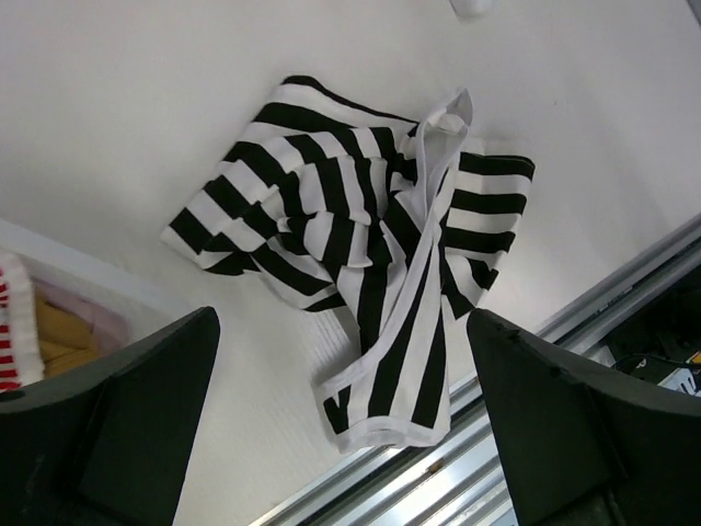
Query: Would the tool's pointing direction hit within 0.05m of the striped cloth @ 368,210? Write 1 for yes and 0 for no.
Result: 0
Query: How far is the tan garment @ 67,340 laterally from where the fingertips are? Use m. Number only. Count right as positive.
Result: -0.185
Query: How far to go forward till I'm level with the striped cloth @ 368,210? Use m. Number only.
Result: 0.181
